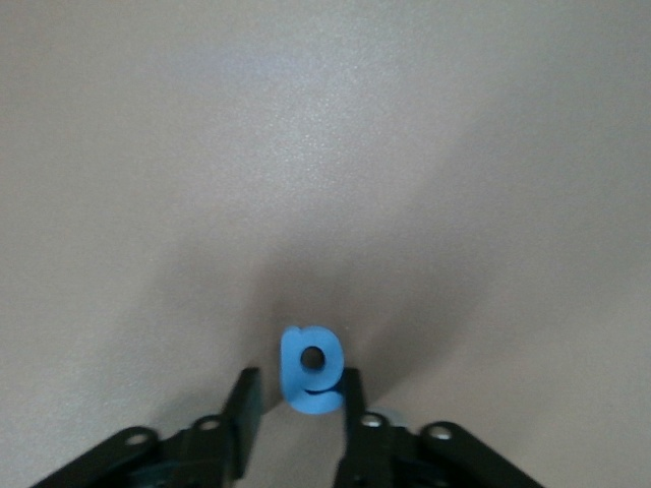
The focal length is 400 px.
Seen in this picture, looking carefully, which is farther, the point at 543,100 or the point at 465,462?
the point at 543,100

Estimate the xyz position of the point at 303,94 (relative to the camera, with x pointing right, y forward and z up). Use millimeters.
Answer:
(-9, 145, 56)

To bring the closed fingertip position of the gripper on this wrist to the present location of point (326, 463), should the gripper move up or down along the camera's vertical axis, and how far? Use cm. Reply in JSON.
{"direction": "down", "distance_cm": 2.8}

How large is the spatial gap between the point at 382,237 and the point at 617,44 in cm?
11.4

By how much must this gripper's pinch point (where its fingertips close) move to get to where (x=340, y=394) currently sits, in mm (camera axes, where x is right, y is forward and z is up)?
(15, -19, 5)

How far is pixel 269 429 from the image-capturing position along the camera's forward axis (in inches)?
6.17

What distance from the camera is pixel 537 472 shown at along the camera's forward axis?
16.1 cm

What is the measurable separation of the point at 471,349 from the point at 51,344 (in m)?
0.17

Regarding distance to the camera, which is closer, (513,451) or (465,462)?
(465,462)

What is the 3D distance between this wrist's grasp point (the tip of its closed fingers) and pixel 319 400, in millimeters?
21

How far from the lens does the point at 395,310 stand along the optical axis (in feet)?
0.50

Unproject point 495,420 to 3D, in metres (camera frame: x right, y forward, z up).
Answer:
(0.068, 0.159, -0.071)

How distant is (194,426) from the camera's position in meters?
0.12

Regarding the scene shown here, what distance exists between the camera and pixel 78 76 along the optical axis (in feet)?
0.47

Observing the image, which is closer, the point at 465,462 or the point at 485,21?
the point at 465,462

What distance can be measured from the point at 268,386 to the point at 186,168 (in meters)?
0.09

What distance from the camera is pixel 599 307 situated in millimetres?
155

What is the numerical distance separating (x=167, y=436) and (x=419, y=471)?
0.10 metres

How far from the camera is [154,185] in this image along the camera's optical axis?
0.484 feet

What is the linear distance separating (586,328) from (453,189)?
7.8 centimetres

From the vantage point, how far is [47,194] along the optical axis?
147mm

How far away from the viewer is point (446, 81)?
146mm

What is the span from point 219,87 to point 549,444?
0.19 metres

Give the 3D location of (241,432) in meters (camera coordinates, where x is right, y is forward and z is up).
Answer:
(-0.028, 0.126, -0.060)

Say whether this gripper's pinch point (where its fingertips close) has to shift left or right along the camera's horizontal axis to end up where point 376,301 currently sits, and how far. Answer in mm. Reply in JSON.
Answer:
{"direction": "right", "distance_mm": 30}
